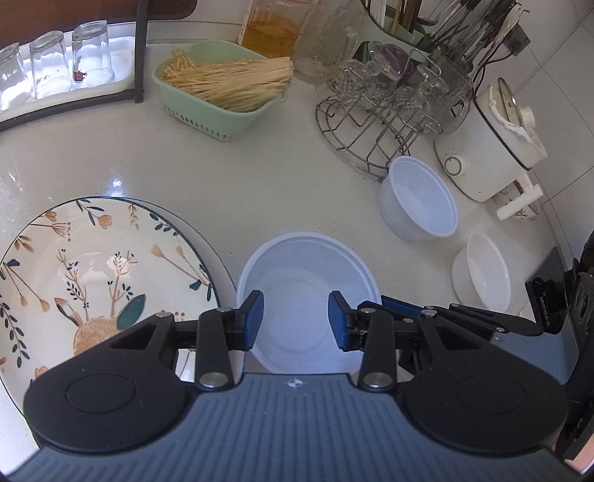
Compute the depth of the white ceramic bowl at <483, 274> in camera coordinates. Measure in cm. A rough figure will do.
35 cm.
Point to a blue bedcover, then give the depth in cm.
Not in frame.
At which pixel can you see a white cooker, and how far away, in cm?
<489, 148>, 36 cm
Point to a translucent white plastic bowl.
<297, 285>
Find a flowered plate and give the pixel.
<92, 267>
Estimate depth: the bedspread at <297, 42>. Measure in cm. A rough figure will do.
No bedspread visible.
